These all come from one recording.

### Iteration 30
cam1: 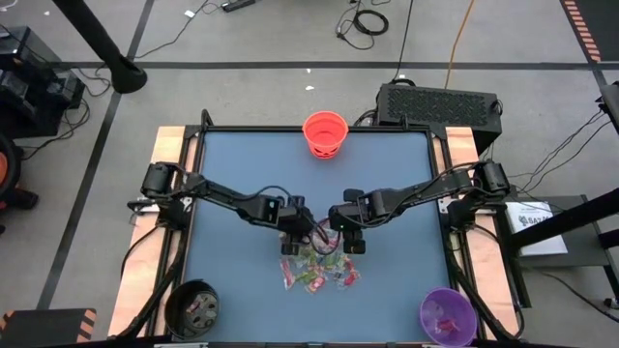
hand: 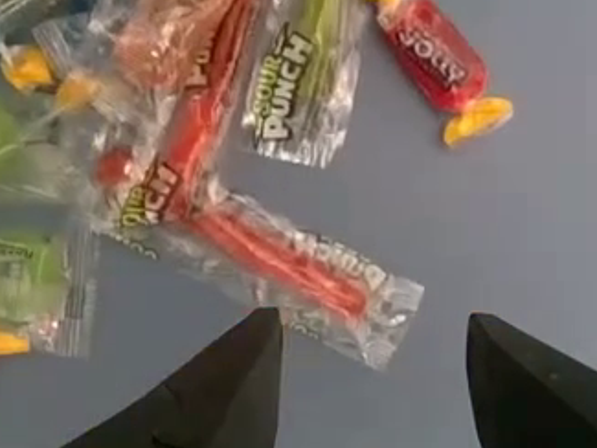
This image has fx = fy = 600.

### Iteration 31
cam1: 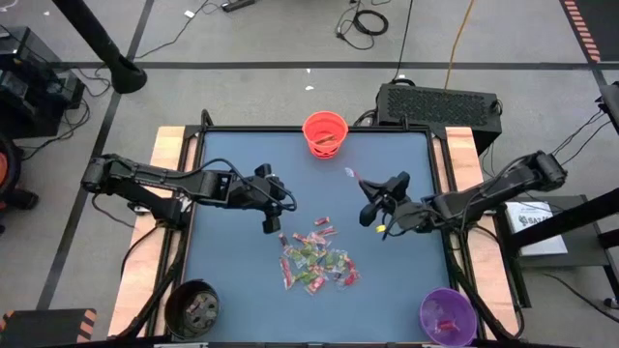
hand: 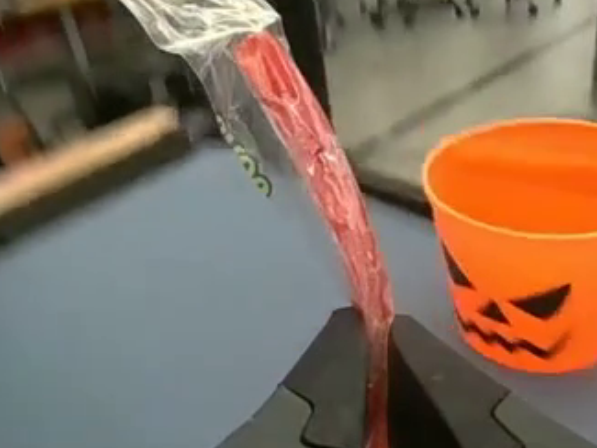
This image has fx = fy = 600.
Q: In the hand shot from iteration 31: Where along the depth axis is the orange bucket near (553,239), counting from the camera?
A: 299 millimetres
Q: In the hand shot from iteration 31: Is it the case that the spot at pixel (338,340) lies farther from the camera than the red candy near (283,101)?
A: nope
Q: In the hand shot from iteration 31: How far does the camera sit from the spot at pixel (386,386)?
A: 95 millimetres
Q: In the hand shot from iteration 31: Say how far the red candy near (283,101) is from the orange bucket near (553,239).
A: 233 millimetres
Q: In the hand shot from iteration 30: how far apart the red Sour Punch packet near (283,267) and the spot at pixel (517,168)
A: 73 millimetres
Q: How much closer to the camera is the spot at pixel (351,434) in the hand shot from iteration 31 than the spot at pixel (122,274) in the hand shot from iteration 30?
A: 101 millimetres
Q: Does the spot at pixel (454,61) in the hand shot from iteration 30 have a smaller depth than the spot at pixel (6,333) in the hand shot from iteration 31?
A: yep
